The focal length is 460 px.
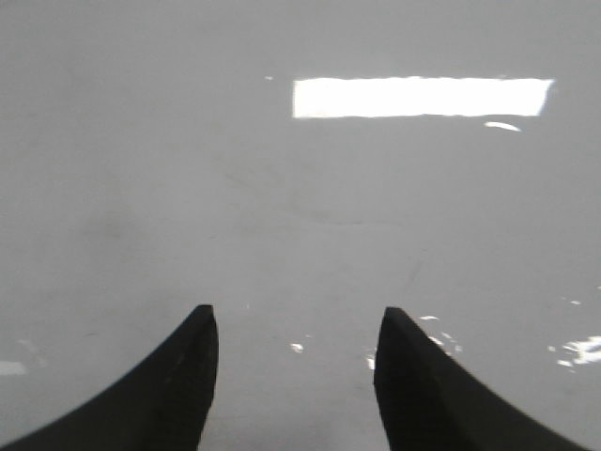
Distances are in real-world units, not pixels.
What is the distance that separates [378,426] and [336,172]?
0.108 meters

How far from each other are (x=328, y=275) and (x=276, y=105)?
0.268 feet

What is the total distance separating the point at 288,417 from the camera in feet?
0.619

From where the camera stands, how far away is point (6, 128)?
0.204 metres

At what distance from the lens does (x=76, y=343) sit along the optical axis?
188 mm

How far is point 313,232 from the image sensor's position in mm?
203

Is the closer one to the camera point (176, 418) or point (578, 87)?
point (176, 418)

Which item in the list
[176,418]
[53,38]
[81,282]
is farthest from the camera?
[53,38]

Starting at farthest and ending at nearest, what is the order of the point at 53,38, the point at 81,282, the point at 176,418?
the point at 53,38 → the point at 81,282 → the point at 176,418

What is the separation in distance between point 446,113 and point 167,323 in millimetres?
156

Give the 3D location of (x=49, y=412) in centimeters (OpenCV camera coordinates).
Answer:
(-9.9, 8.1, 18.4)

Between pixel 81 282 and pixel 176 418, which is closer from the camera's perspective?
pixel 176 418

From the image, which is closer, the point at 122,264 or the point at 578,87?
the point at 122,264

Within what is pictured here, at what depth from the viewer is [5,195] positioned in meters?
0.197

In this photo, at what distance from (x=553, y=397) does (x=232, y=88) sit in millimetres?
193

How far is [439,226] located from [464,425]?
0.475ft

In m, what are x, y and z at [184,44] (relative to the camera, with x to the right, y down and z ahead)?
(-0.055, -0.076, 0.219)

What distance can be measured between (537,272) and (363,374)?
8.8cm

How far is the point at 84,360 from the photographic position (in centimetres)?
18.7

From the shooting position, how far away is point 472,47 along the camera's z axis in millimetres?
227

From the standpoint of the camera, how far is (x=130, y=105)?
0.211m

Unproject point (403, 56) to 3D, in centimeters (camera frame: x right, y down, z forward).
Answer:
(4.9, -7.2, 22.4)

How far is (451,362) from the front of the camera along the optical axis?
3.46 inches
